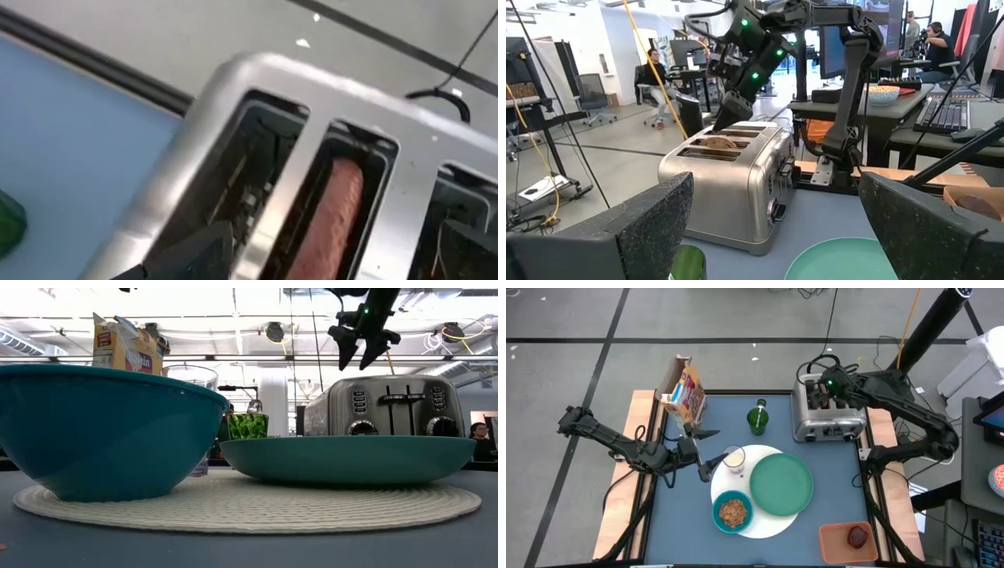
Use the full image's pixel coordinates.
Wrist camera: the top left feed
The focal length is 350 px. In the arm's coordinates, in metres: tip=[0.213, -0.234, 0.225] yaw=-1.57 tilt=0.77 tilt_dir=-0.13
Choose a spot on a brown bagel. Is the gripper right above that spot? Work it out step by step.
Brown bagel: at (318, 252)
Spot straight below the gripper: (313, 255)
Error right in the image ≈ 0.002 m
Error up in the image ≈ 0.001 m
Image right, in the arm's axes = (cos(yaw), sin(yaw)) = (cos(-1.57), sin(-1.57)) = (0.001, -1.000)
Image up, in the arm's axes = (-sin(yaw), cos(yaw)) = (1.000, 0.001)
Move = error right · image right + error up · image up = 0.002 · (0.001, -1.000) + 0.001 · (1.000, 0.001) = (0.001, -0.002) m
Goal = tip + move = (0.213, -0.234) + (0.001, -0.002) = (0.214, -0.236) m
Length of the move = √(0.001² + (-0.002)²) = 0.002 m
Lined up (within 0.02 m)? 0.002 < 0.02, so yes
